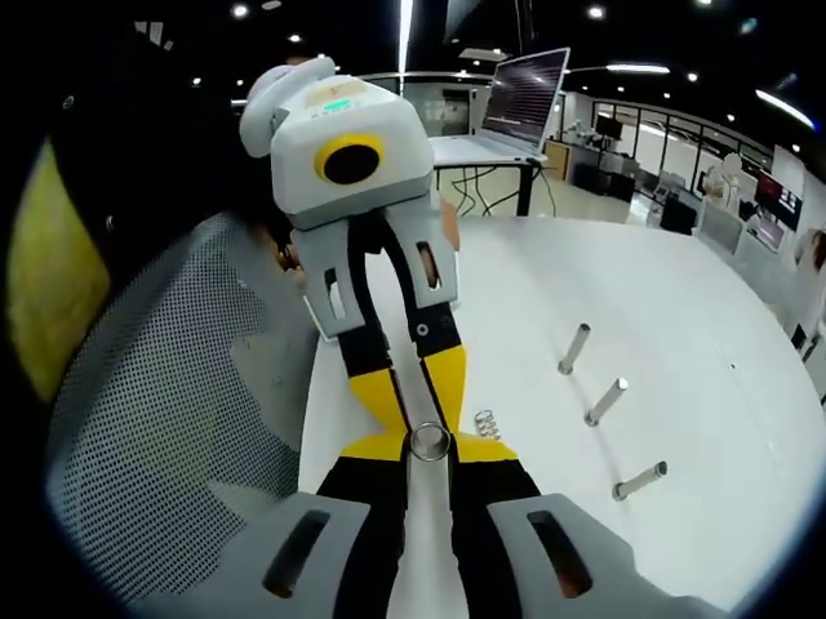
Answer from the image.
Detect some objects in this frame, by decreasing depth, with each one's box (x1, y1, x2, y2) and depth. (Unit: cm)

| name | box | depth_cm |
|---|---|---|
| black computer monitor | [595, 116, 622, 139] | 281.7 |
| silver laptop | [430, 48, 570, 168] | 45.0 |
| small white table | [430, 135, 547, 217] | 44.8 |
| silver metal rod | [558, 324, 591, 375] | 23.8 |
| metal spring | [475, 410, 501, 441] | 21.0 |
| silver metal rod | [585, 378, 629, 427] | 19.4 |

